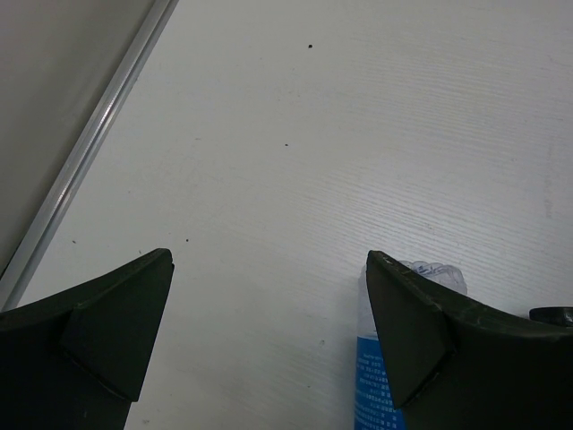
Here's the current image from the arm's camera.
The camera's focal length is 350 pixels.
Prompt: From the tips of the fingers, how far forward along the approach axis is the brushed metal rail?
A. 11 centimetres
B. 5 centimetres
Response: A

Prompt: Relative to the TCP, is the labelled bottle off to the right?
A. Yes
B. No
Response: A

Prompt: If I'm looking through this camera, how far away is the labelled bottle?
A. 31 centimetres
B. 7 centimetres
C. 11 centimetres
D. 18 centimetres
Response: D

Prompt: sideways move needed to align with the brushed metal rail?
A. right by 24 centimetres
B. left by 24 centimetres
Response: B

